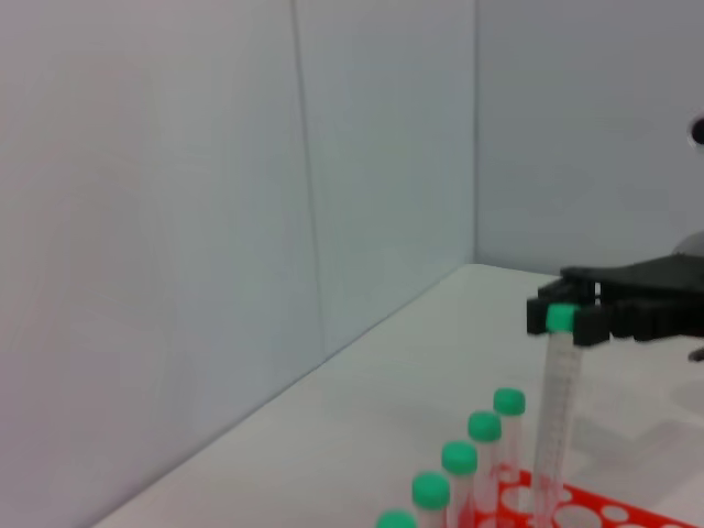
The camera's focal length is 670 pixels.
### For this image, is the rack at (583, 513) less than 900 millimetres away from the camera?
Yes.

### How far into the scene is the spot at pixel (94, 83), counting from the camera? In mm, please.
It's 446 millimetres away.

### depth of the spot at pixel (376, 472)
In mm, please.
About 561 millimetres.

### Tell me: the spot at pixel (388, 227) or the spot at pixel (76, 105), which is nearer the camera?
I'd say the spot at pixel (76, 105).

### From this vantage point, how far off is the spot at pixel (32, 507)? In mm, please.
It's 465 millimetres away.

### What's the distance from my viewpoint to the spot at pixel (156, 53)? In mm, please.
Somewhere near 483 millimetres.

### does the spot at pixel (658, 200) sit further than 2000 millimetres away from the lens
No.

### Determine the distance from the rack at (583, 513) to the spot at pixel (94, 83). In mm, please.
Around 425 millimetres, point to point.

